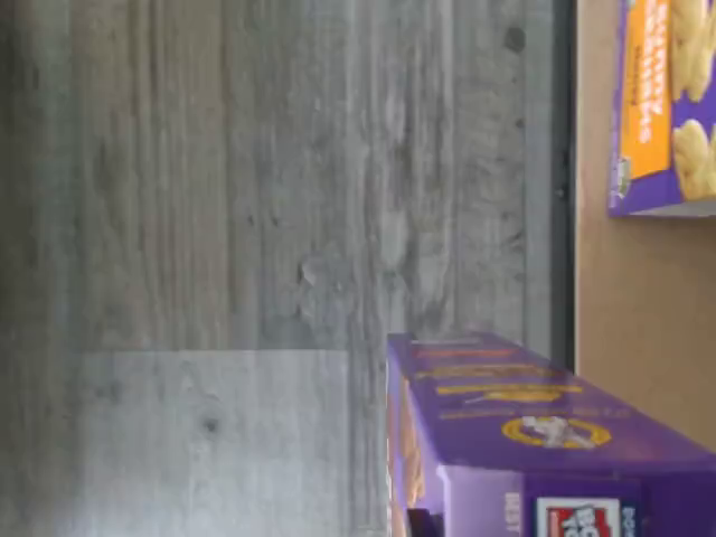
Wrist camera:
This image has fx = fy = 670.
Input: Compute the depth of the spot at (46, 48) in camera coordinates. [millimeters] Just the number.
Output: 461
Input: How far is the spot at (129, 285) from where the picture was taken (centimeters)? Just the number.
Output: 46.6
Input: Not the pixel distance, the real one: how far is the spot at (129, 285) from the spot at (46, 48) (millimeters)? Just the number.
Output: 170
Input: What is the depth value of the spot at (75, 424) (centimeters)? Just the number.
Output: 47.0
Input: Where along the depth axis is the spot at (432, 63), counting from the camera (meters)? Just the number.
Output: 0.458
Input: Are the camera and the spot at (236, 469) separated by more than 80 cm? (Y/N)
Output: N
